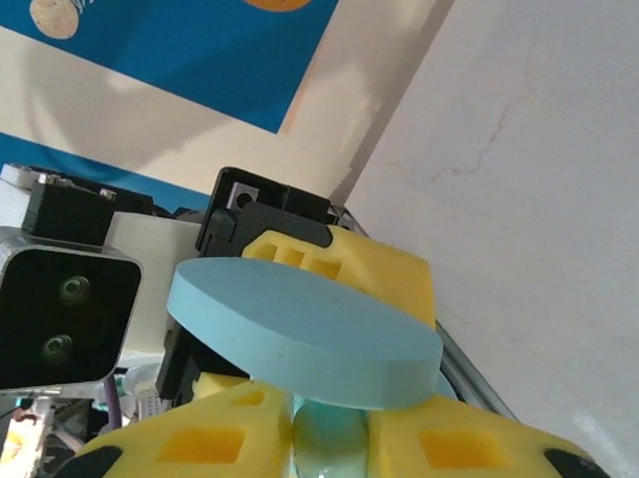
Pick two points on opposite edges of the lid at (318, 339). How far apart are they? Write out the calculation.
Real span ≈ 5.1 cm
Edge pixels: (172, 284), (435, 384)
Span in pixels = sqrt((435 - 172)^2 + (384 - 284)^2) = 281 px
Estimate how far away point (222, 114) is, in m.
0.662
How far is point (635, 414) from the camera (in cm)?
33.4
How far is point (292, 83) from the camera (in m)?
0.674
